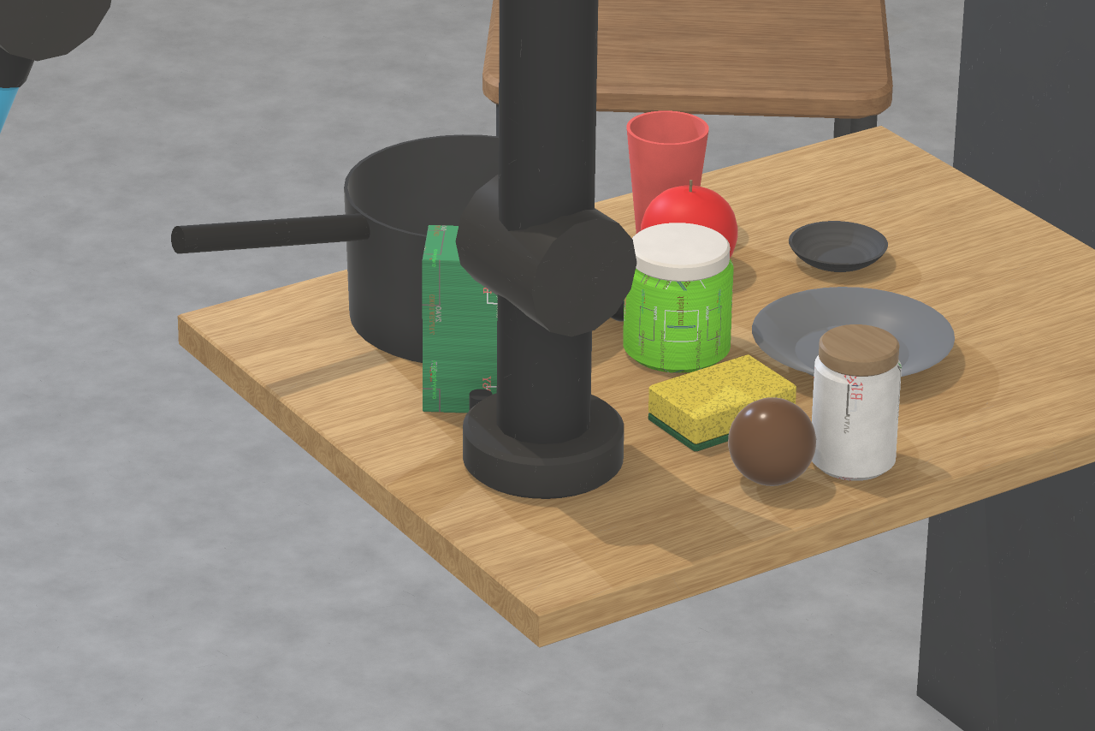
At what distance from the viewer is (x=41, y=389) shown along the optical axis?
436.4cm

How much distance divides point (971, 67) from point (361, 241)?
0.728 m

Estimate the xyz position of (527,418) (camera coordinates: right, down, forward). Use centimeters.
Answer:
(-1.5, 4.0, 283.5)

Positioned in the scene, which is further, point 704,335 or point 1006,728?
point 1006,728

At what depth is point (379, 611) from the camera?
394.4 cm

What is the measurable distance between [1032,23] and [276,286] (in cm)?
145.7

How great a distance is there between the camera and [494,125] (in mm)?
5034

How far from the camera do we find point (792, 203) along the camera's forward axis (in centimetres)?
330.2

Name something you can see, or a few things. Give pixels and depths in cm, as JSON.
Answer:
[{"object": "plate", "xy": [831, 307], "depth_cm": 309.8}, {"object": "sponge", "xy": [713, 400], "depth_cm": 291.6}]

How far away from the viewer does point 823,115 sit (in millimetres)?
4012

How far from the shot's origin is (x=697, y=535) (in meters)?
2.795

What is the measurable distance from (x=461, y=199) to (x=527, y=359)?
0.384m

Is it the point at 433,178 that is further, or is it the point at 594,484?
the point at 433,178

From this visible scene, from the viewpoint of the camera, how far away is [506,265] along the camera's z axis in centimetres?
276.9

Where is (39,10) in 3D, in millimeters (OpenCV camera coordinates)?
(-318, -222, 2365)

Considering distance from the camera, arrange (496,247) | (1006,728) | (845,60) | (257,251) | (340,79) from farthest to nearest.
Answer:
(340,79)
(257,251)
(845,60)
(1006,728)
(496,247)

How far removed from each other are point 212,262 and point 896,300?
1.717 meters

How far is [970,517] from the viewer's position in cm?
365.7
